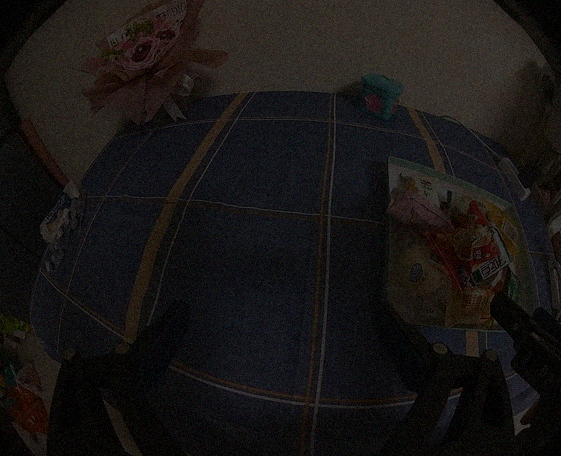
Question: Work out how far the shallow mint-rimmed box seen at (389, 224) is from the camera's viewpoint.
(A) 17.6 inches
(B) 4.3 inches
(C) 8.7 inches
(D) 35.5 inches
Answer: C

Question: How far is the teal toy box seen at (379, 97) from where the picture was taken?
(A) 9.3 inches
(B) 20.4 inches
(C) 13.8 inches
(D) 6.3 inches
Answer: C

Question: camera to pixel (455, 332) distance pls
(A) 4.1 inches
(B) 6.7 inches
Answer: B

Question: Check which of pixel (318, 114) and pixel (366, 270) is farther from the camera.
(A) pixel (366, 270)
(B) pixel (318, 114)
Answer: B

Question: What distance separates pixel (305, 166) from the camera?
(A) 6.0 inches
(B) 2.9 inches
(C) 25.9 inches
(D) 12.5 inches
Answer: D

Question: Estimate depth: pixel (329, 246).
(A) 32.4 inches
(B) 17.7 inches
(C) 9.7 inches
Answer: C

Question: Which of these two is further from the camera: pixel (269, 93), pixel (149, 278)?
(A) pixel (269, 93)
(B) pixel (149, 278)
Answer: A

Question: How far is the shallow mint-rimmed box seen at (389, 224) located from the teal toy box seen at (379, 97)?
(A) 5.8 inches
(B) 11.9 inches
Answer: B

